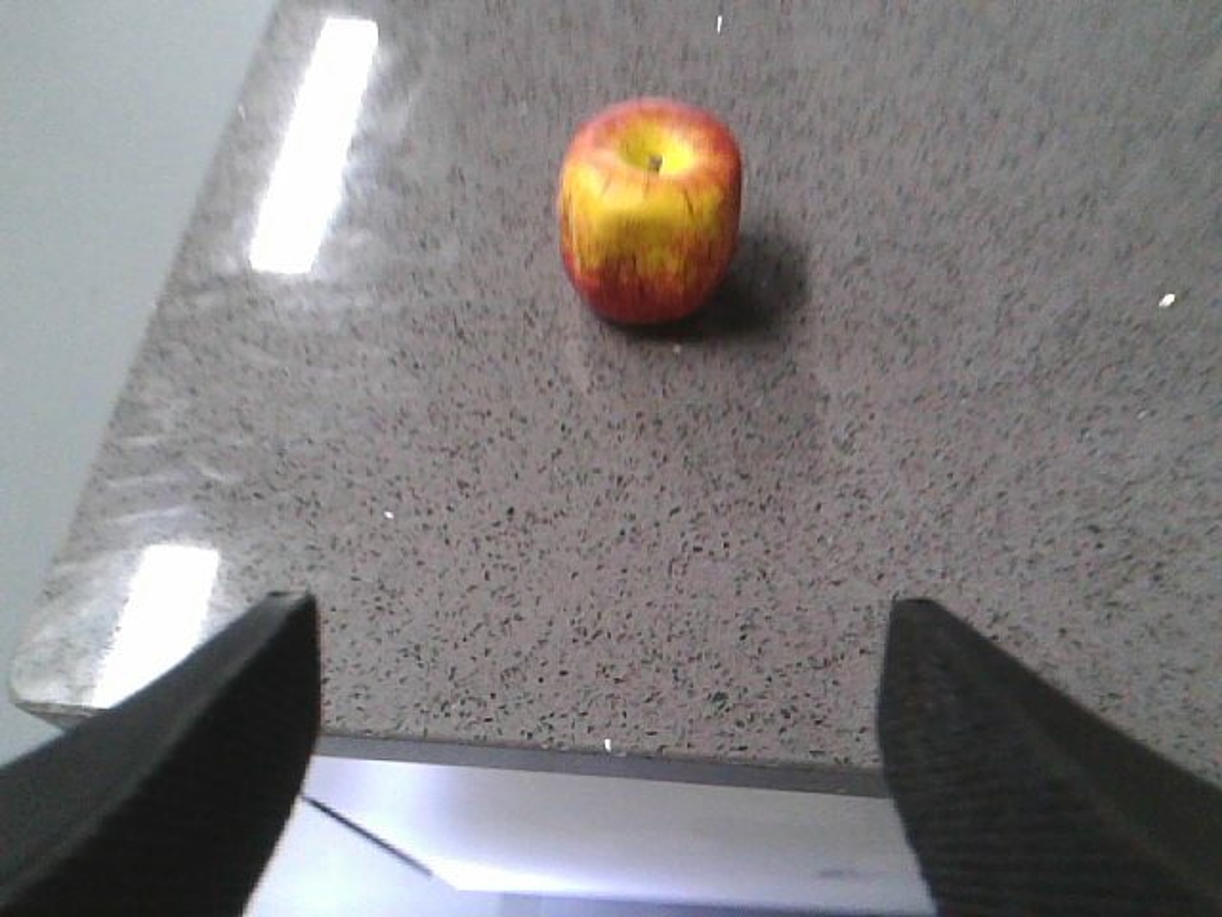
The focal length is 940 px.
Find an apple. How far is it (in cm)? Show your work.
Position in the image: (652, 172)
Edges: (642, 324), (654, 99)
Size in pixels = √((654 - 642)² + (324 - 99)²) = 225 px
Physical size ≈ 7.7 cm
Distance from the camera = focal length × physical size / size in pixels = 940 × 7.7 / 225 = 32.2 cm
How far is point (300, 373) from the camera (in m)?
0.34
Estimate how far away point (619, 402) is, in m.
0.33
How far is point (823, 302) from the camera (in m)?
0.36
